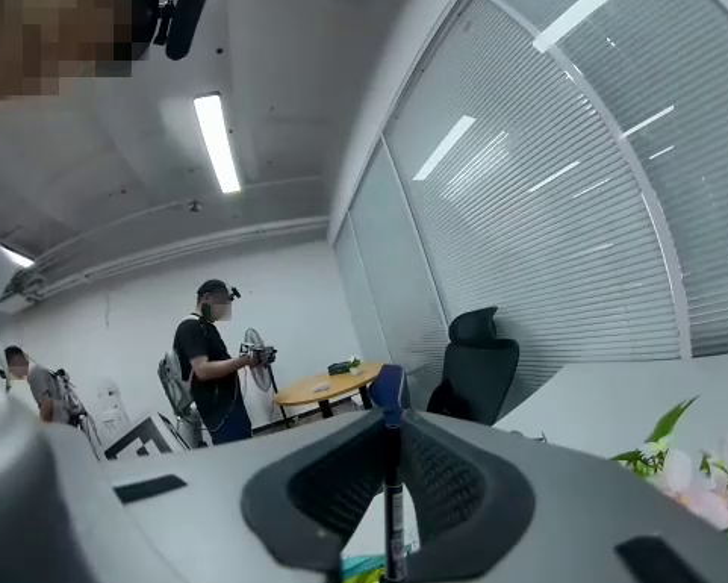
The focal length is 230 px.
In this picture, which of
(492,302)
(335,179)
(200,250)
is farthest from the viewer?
(200,250)

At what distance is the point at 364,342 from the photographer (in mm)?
3025

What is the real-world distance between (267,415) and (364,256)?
8.268ft

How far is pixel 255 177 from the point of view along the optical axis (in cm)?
288.7

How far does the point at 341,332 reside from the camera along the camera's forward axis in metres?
3.28

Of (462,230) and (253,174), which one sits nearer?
(462,230)

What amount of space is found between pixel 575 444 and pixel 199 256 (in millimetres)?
4067

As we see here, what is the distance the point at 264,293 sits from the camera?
10.438 ft

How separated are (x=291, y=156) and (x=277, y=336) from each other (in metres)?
2.42

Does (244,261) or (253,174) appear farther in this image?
(244,261)

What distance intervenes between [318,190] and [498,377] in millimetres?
3277

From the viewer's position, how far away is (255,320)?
3079 millimetres

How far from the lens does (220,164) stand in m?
1.91

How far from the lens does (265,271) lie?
324.3 cm

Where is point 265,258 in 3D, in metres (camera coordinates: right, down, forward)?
(-1.453, -0.491, 3.282)

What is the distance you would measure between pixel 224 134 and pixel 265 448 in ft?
7.81

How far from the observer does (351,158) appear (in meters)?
2.06

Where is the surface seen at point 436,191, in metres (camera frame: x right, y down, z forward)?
(0.389, -0.554, 1.160)

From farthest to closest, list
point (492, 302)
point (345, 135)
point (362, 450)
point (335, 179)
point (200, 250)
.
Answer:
point (200, 250)
point (335, 179)
point (345, 135)
point (492, 302)
point (362, 450)

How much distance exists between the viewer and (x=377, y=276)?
2.12m

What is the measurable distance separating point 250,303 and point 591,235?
3.50 metres

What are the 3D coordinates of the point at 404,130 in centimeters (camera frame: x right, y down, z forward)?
(24.0, -104.6, 130.1)

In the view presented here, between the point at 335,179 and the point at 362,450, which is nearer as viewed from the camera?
the point at 362,450
